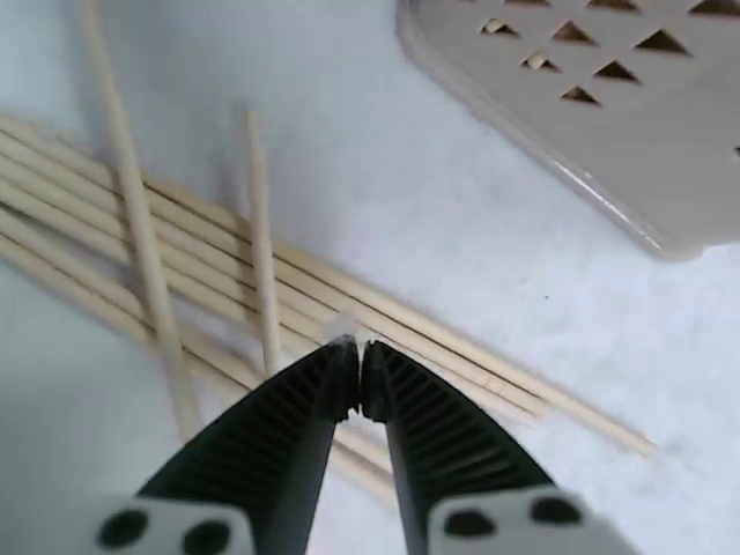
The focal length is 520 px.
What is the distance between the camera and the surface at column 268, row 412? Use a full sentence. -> The surface at column 268, row 412 sits 105 mm from the camera.
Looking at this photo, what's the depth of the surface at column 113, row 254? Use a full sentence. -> The picture puts the surface at column 113, row 254 at a depth of 151 mm.
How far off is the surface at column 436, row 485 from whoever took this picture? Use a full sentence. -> The camera sees the surface at column 436, row 485 at a depth of 85 mm.
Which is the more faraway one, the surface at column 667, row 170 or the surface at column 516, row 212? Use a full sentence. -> Between the surface at column 516, row 212 and the surface at column 667, row 170, the one that lies farther from the camera is the surface at column 516, row 212.
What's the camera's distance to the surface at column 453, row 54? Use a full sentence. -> From the look of it, the surface at column 453, row 54 is 176 mm from the camera.
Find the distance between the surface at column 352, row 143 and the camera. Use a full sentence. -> The distance from the camera to the surface at column 352, row 143 is 171 mm.
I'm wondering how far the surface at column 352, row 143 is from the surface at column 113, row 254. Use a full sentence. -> The segment joining the surface at column 113, row 254 and the surface at column 352, row 143 has a length of 80 mm.
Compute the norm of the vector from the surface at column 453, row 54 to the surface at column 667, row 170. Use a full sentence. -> The surface at column 453, row 54 and the surface at column 667, row 170 sit about 77 mm from each other.
